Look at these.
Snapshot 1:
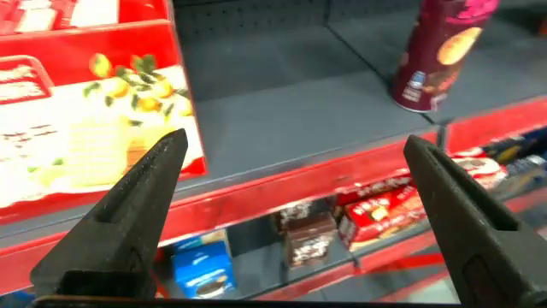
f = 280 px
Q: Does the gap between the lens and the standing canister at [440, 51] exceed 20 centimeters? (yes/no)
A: yes
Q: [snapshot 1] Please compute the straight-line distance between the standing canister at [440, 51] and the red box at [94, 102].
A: around 34.1 centimeters
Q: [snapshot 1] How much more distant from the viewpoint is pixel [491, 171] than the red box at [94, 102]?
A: around 43.8 centimeters
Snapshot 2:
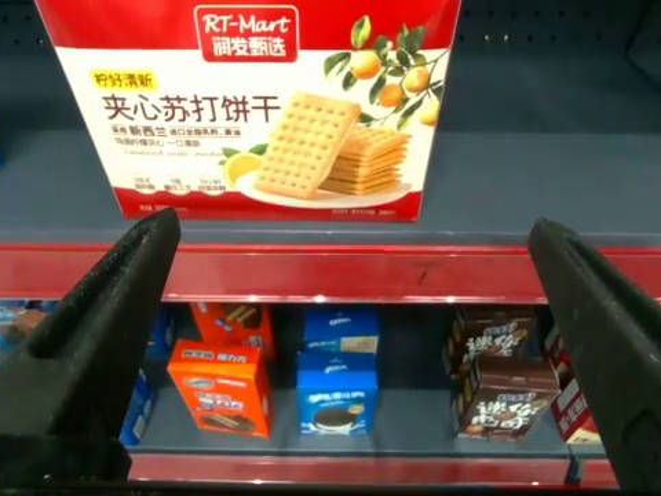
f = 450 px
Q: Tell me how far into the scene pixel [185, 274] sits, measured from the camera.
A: around 33.0 centimeters
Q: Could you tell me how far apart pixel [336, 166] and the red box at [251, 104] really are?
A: around 6.9 centimeters
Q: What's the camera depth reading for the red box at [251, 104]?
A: around 27.3 centimeters
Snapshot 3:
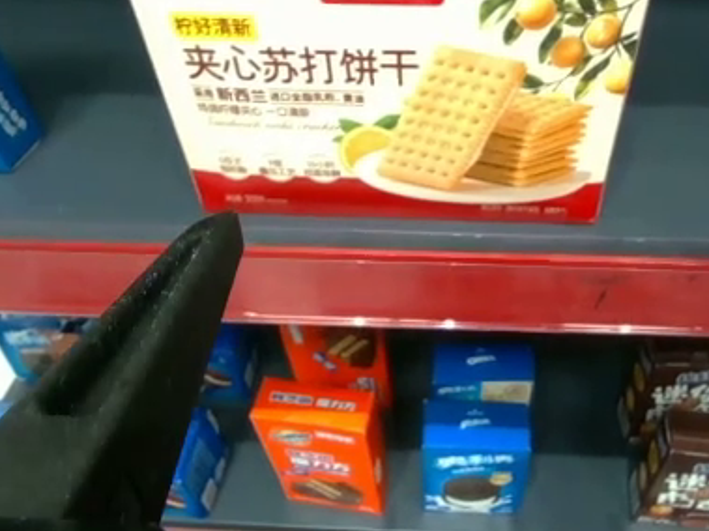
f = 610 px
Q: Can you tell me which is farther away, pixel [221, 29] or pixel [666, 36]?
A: pixel [666, 36]
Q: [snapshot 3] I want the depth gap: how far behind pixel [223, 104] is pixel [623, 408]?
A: around 33.8 centimeters
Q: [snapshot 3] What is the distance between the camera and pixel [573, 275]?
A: around 31.6 centimeters
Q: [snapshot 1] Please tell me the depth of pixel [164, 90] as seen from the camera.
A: around 21.0 centimeters
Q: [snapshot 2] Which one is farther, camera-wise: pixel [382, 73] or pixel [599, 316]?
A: pixel [382, 73]
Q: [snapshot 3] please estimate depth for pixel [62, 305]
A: around 37.6 centimeters
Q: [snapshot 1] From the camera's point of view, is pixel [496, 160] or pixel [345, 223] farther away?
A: pixel [496, 160]
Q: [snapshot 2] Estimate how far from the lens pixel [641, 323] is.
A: around 9.1 centimeters
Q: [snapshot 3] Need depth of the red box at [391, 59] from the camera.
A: around 27.8 centimeters
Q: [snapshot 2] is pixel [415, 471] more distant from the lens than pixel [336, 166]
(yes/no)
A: yes
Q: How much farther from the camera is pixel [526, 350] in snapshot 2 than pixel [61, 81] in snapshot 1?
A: 45.8 centimeters
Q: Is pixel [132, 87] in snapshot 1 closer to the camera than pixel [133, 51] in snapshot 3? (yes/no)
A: yes
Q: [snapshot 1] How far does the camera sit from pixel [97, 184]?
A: around 26.2 centimeters
